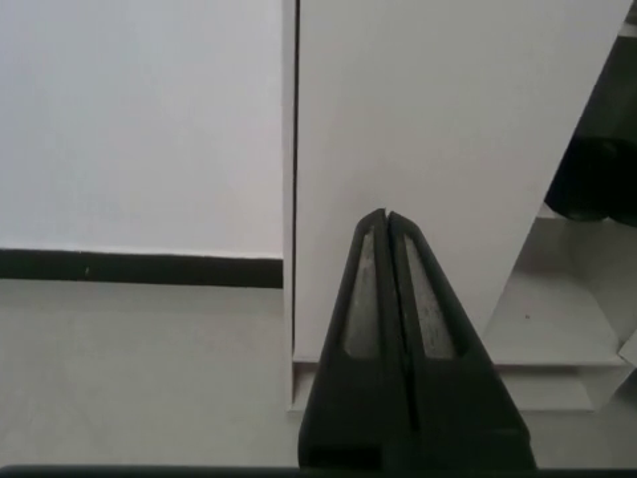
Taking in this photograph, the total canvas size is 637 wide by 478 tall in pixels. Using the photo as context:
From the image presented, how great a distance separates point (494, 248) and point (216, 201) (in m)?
0.53

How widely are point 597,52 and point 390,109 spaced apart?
0.621 feet

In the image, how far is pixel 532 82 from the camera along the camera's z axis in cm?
38.3

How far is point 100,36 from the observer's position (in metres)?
0.67

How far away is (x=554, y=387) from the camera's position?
78.2 cm

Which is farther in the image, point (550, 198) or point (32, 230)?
point (32, 230)

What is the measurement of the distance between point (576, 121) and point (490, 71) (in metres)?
0.11

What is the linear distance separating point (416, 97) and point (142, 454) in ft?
2.18

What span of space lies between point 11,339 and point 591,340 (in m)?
1.04

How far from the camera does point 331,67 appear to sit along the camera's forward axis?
14.76 inches

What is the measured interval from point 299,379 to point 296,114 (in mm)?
491

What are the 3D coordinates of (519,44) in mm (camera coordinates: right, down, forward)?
(174, -169, 363)

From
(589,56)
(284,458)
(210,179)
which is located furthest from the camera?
(210,179)

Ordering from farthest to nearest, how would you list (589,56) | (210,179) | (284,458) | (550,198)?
(210,179)
(284,458)
(550,198)
(589,56)

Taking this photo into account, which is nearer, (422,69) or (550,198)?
(422,69)

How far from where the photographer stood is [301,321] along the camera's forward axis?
581 millimetres

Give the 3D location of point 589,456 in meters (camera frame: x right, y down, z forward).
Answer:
(0.474, 0.379, 0.712)

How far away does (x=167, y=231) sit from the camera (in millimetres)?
879

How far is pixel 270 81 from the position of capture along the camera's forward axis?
2.284 feet

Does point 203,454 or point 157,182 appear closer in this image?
point 203,454

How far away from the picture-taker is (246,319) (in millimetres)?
888

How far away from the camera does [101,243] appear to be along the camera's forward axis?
2.950 feet

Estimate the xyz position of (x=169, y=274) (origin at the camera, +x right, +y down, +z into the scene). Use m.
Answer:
(-0.310, 0.074, 0.926)
